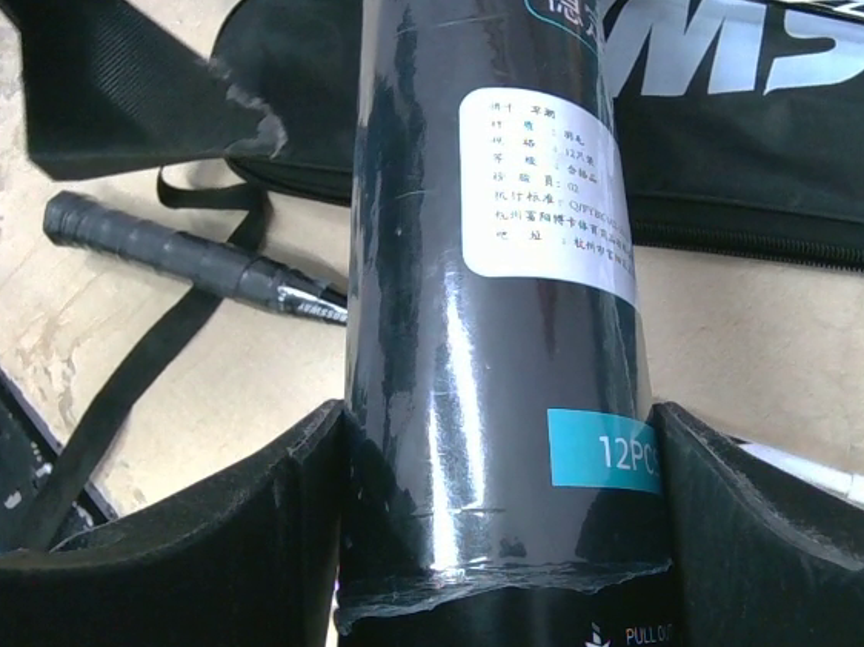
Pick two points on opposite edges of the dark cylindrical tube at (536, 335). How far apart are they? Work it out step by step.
Actual span: about 5.7 cm
Edge pixels: (349, 335), (640, 335)
Span in pixels = 640 - 349 = 291 px
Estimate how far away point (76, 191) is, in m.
0.368
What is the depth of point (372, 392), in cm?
12.3
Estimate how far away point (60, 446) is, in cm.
37.7
